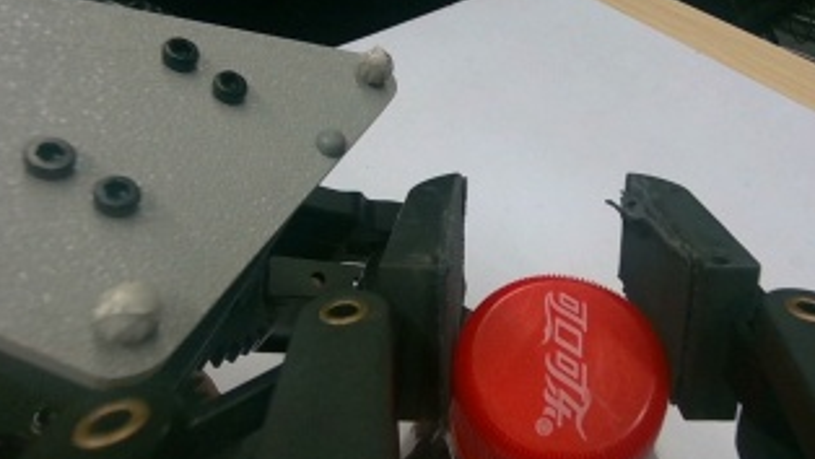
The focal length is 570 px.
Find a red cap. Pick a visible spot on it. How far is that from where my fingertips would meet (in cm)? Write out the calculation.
Where the fingertips would meet: pixel (539, 219), depth: about 11.2 cm
Red cap: pixel (559, 408), depth: about 6.9 cm
Ahead = object depth - fingertip depth = 6.9 - 11.2 = -4.3 cm
Right of the fingertips: about -0.1 cm
Down from the fingertips: about 2.1 cm
Distance = sqrt(ahead^2 + right^2 + down^2) = sqrt((-4.3)^2 + (-0.1)^2 + 2.1^2) = 4.8 cm
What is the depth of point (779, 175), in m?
0.371
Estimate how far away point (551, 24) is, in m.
0.510
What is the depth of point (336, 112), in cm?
8.5
